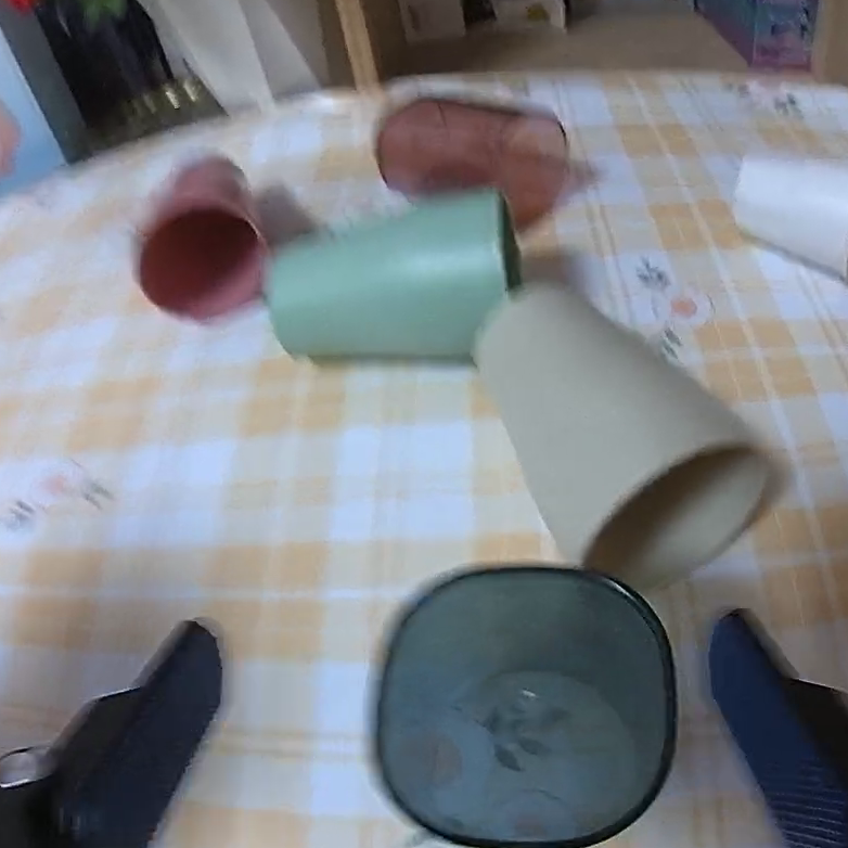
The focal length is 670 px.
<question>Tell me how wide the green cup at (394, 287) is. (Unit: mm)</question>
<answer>61mm</answer>
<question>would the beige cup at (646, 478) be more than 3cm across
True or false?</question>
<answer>true</answer>
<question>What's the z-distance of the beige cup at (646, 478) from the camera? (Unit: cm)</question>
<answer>17.9cm</answer>
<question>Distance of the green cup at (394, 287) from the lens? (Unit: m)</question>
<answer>0.265m</answer>
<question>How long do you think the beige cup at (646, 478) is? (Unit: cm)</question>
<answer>12.1cm</answer>
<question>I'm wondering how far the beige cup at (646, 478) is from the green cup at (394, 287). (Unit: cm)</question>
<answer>13.8cm</answer>
